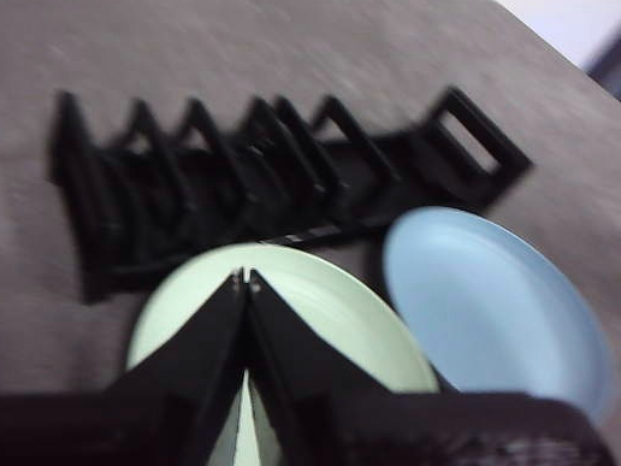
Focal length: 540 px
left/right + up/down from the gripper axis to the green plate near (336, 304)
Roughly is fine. 7 centimetres right, then 16 centimetres down
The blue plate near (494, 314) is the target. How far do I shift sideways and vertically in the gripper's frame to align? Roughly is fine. 21 centimetres right, then 20 centimetres down
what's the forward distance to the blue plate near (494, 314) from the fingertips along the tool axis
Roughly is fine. ~28 centimetres
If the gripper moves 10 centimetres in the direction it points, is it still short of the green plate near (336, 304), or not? yep
